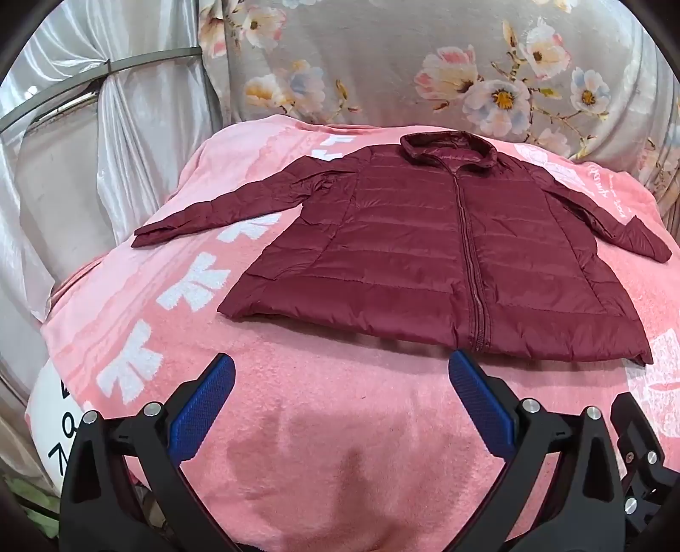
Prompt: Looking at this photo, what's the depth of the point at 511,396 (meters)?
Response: About 0.067 m.

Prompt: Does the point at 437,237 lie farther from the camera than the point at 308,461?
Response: yep

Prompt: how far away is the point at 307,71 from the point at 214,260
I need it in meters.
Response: Roughly 0.630 m.

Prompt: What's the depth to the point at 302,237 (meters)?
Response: Close to 0.345 m.

